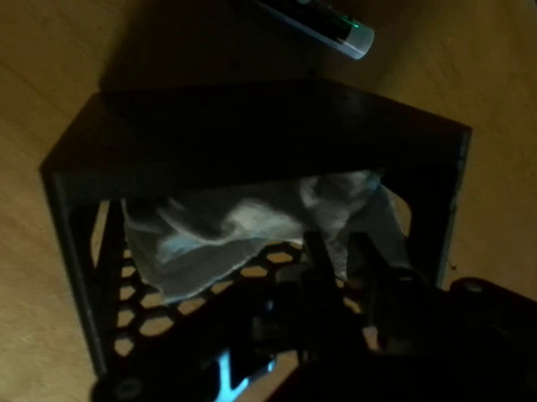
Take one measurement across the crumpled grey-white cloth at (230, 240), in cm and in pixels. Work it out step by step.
Physical span: about 11.0 cm
Edge pixels: (132, 253), (397, 219)
Span in pixels = sqrt((397 - 132)^2 + (253 - 219)^2) = 267 px
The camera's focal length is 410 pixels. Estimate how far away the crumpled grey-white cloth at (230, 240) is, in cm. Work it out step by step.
Distance from the camera = focal length * physical span / span in pixels = 410 * 11.0 / 267 = 16.9 cm
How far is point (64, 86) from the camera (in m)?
0.222
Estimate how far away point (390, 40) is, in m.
0.256
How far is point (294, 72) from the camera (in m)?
0.250
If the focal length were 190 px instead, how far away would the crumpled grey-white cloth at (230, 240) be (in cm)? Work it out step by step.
Distance from the camera = focal length * physical span / span in pixels = 190 * 11.0 / 267 = 7.8 cm
